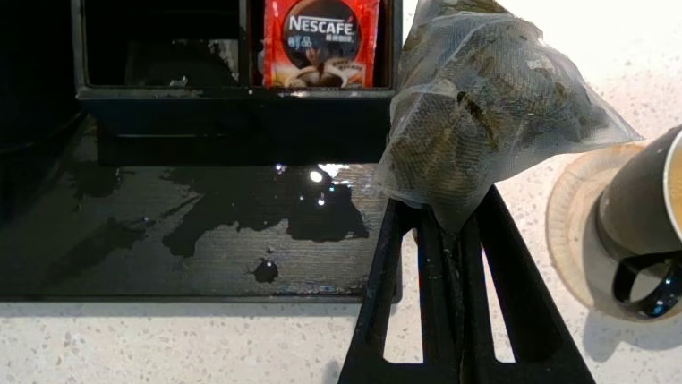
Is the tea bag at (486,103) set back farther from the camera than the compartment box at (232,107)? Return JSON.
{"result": false}
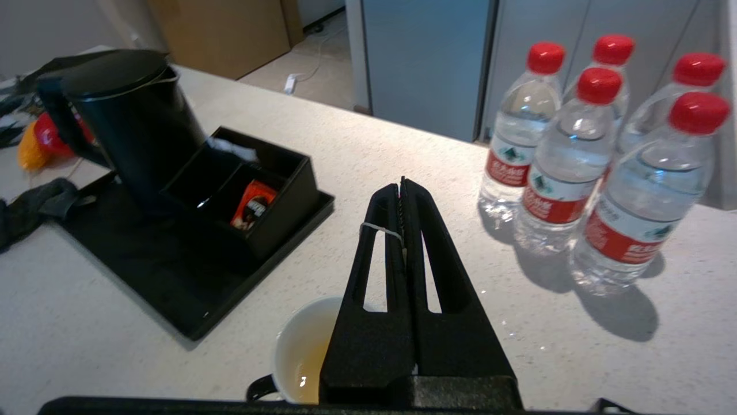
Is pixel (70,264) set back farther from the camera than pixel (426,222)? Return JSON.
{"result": true}
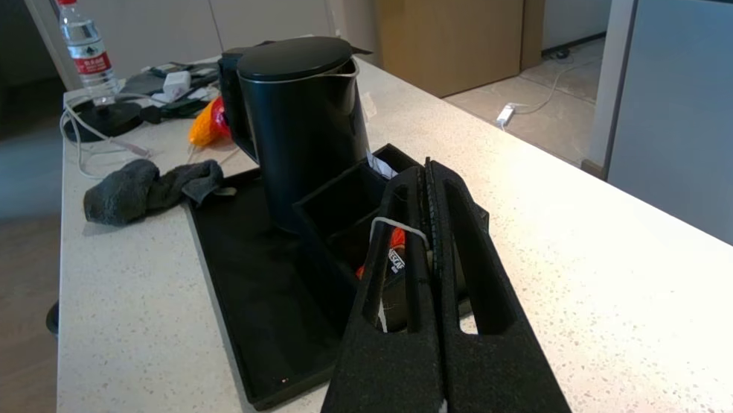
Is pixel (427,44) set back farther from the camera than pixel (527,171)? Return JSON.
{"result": true}
